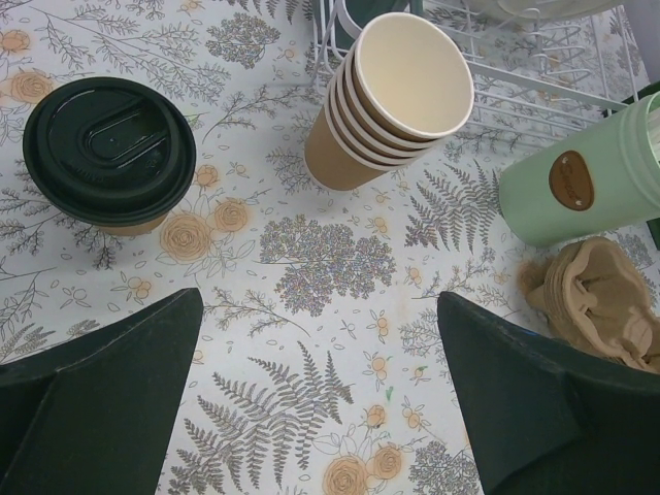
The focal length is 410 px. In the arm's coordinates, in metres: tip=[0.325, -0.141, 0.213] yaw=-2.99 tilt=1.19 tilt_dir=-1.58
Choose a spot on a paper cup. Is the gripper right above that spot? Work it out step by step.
Paper cup: at (410, 72)
Where the gripper would land: (228, 335)
Gap right in the image ≈ 0.078 m
Gap up in the image ≈ 0.157 m
Image right, in the arm's axes = (cos(yaw), sin(yaw)) = (cos(-2.99), sin(-2.99)) = (-0.989, -0.151)
Image up, in the arm's axes = (-sin(yaw), cos(yaw)) = (0.151, -0.989)
Move = gap right × image right + gap up × image up = 0.078 × (-0.989, -0.151) + 0.157 × (0.151, -0.989) = (-0.053, -0.167) m
Goal = tip + move = (0.325, -0.141) + (-0.053, -0.167) = (0.272, -0.308) m
Length of the move = √((-0.053)² + (-0.167)²) = 0.175 m
Lined up (within 0.02 m)? 0.175 ≥ 0.02, so no
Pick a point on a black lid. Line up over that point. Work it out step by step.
Black lid: at (108, 146)
Where the gripper would land: (228, 335)
Gap right in the image ≈ -0.090 m
Gap up in the image ≈ 0.090 m
Image right, in the arm's axes = (cos(yaw), sin(yaw)) = (cos(-2.99), sin(-2.99)) = (-0.989, -0.151)
Image up, in the arm's axes = (-sin(yaw), cos(yaw)) = (0.151, -0.989)
Move = gap right × image right + gap up × image up = -0.090 × (-0.989, -0.151) + 0.090 × (0.151, -0.989) = (0.103, -0.075) m
Goal = tip + move = (0.325, -0.141) + (0.103, -0.075) = (0.428, -0.216) m
Length of the move = √(0.103² + (-0.075)²) = 0.127 m
Lined up already (within 0.02 m)? 0.127 ≥ 0.02, so no
